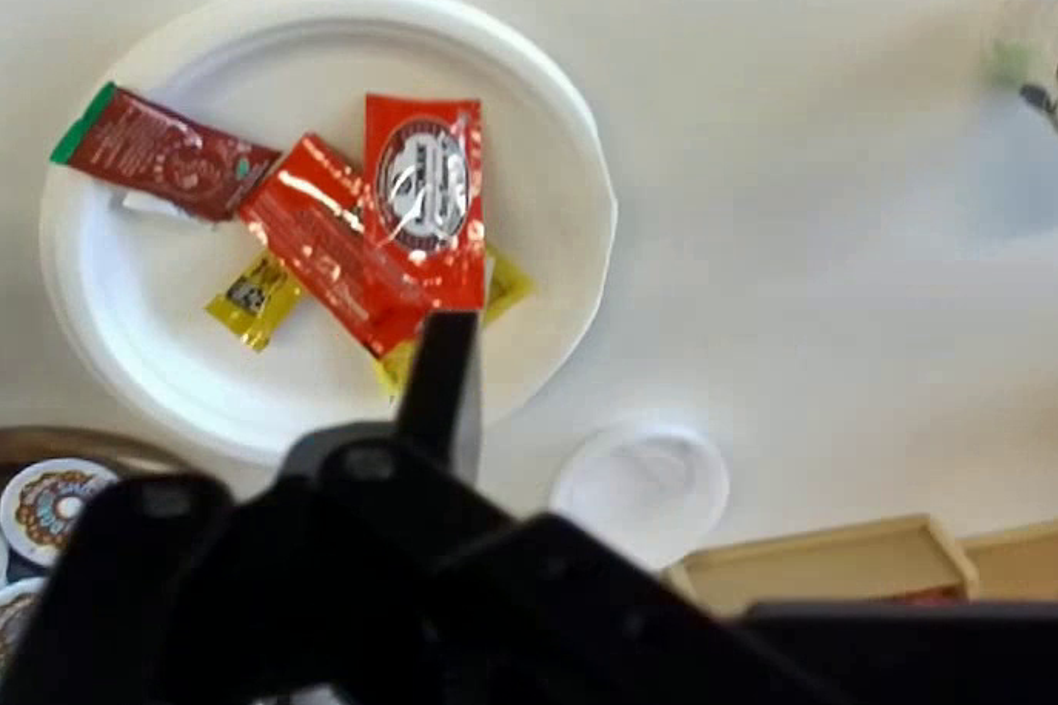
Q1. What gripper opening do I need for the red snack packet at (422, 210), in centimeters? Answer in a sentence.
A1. For the red snack packet at (422, 210), the width is 4.5 cm.

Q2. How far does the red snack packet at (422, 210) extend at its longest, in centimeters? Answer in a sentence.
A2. The true length of the red snack packet at (422, 210), not its pixel size, is 7.7 cm.

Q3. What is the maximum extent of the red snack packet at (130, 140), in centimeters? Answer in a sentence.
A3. In the real world, the longest dimension of the red snack packet at (130, 140) is about 6.8 cm.

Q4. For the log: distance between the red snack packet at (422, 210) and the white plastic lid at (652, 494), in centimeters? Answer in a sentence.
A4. Measured in 3D, the distance from the red snack packet at (422, 210) to the white plastic lid at (652, 494) is 22.4 cm.

